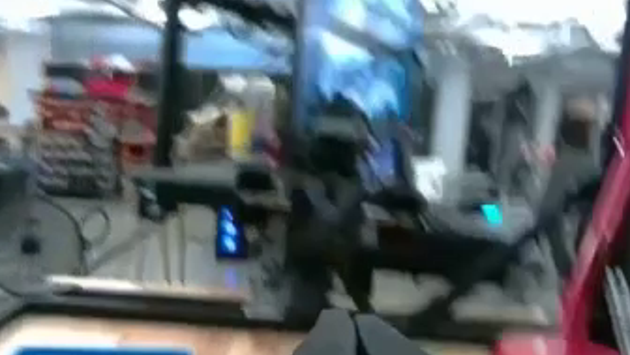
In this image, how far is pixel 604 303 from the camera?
62.5 cm

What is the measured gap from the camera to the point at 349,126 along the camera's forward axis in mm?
629

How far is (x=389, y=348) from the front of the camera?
88 millimetres

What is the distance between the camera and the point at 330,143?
2.035 feet
